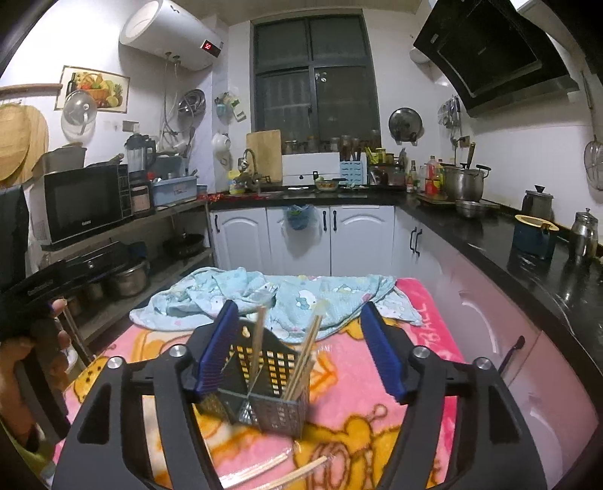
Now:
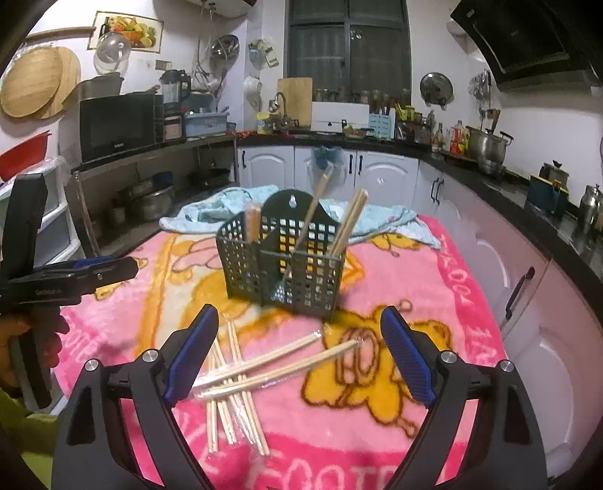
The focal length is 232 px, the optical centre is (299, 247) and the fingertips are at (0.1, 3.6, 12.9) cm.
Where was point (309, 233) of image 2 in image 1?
[268, 359]
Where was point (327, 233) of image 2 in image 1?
[287, 360]
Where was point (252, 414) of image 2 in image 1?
out of view
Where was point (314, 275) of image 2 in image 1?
[276, 410]
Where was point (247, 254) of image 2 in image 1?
[206, 394]
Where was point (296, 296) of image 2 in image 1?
[262, 422]
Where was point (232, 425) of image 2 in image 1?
out of view
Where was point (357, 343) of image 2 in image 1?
[327, 460]
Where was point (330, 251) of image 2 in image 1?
[287, 391]
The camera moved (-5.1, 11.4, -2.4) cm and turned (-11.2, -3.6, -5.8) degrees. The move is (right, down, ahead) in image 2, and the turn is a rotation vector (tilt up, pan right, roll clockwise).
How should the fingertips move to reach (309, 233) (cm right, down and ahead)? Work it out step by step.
Same point in image 1: (268, 359)
Lens distortion: too large to triangulate
Depth ≈ 34.3 cm
Right of the camera ≈ 1.4 cm
Down from the camera ≈ -2.2 cm
From the fingertips = (right, down, depth) − fingertips = (1.4, -2.2, 34.3) − (0.1, 3.6, 12.9) = (1.3, -5.8, 21.4) cm
Between the fingers? no
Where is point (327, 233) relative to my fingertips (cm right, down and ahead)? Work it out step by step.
Same point in image 1: (287, 360)
Lens distortion: too large to triangulate
Depth ≈ 33.6 cm
Right of the camera = (x − centre x) × depth ÷ focal length = (327 − 299) × 33.6 ÷ 232 = 4.1 cm
Down from the camera = (y − centre y) × depth ÷ focal length = (233 − 247) × 33.6 ÷ 232 = -2.0 cm
From the fingertips = (right, down, depth) − fingertips = (4.1, -2.0, 33.6) − (0.1, 3.6, 12.9) = (4.0, -5.6, 20.7) cm
Between the fingers? no
